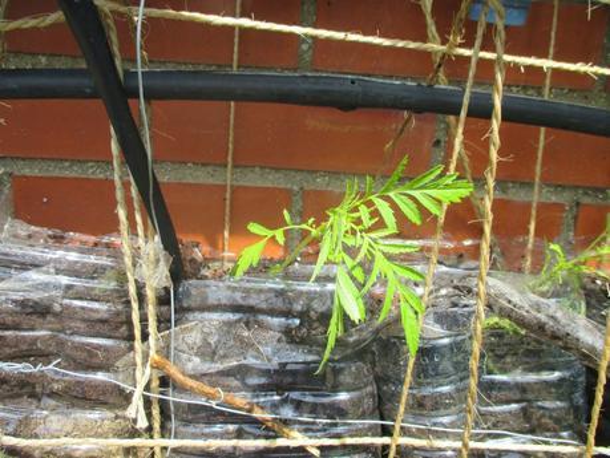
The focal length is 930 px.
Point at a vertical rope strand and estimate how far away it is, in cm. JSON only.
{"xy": [124, 219], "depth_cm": 67.6}
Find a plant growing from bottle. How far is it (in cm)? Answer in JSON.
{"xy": [366, 244], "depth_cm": 65.5}
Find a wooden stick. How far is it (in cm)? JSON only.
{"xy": [226, 400], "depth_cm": 70.8}
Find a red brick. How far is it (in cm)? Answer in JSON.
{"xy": [181, 206], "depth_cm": 87.1}
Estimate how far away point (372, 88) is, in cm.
66.6
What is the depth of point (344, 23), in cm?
83.1
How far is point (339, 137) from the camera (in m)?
0.861
